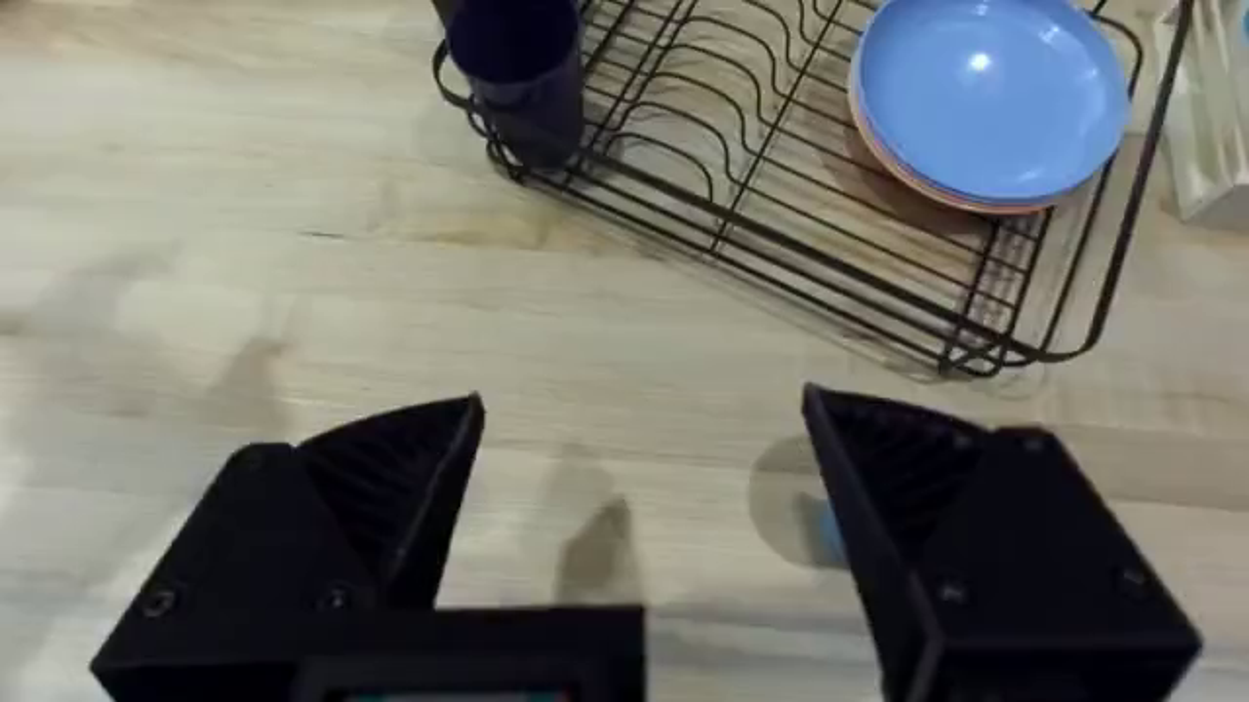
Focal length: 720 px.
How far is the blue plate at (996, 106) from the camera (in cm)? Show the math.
Physical size: about 17.3 cm
Edges: (861, 101), (1128, 101)
Size in the image = 1128 - 861 = 267 px
Distance from the camera = focal length * physical size / size in the image = 720 * 17.3 / 267 = 46.7 cm
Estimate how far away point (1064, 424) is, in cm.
44.7
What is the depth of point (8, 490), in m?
0.426
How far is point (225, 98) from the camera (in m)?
0.527
